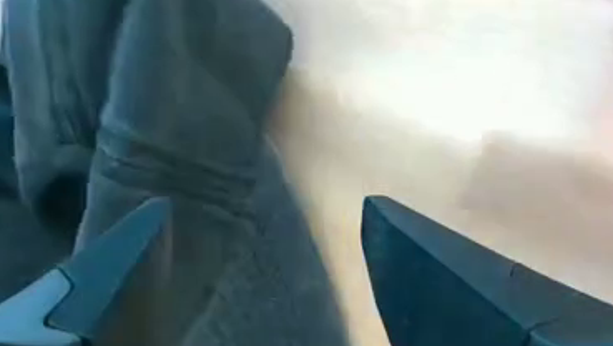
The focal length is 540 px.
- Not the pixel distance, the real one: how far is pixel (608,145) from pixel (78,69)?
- 16.3 cm
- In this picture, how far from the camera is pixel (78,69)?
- 17.7 cm
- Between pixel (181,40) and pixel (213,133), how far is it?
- 3.3 cm
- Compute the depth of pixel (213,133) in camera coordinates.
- 18.0 cm
